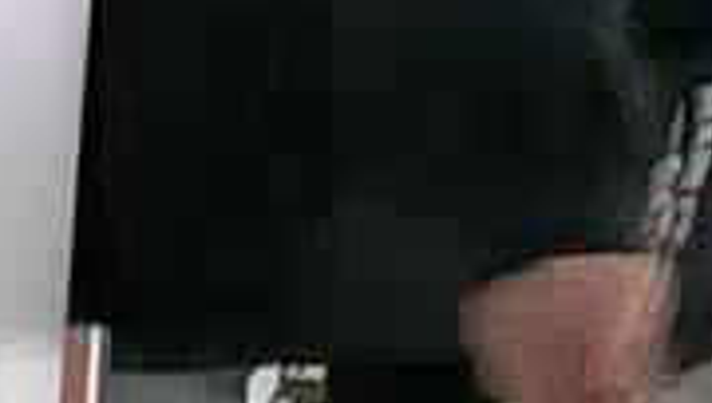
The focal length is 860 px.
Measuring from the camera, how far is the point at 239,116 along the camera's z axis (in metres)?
0.604

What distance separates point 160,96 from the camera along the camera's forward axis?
613mm

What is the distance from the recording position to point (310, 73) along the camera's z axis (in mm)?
594

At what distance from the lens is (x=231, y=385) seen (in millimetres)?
5983

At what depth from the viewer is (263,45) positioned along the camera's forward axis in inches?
23.64

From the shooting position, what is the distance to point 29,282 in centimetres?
52.7

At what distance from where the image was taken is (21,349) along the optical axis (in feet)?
1.713

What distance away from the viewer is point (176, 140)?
2.016 ft

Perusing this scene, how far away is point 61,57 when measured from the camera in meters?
0.545
